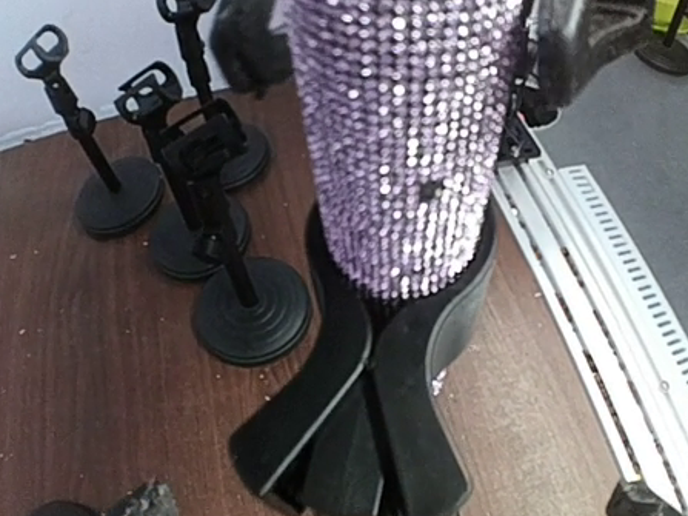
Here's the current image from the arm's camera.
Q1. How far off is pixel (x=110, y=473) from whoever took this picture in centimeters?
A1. approx. 40.5 centimeters

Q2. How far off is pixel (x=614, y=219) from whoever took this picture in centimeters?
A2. approx. 52.1 centimeters

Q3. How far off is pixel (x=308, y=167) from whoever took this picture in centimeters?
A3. approx. 59.4 centimeters

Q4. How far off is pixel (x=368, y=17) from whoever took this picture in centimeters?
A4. approx. 7.1 centimeters

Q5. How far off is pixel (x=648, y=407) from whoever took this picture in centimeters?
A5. approx. 40.1 centimeters

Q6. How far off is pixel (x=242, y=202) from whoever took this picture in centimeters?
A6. approx. 57.0 centimeters

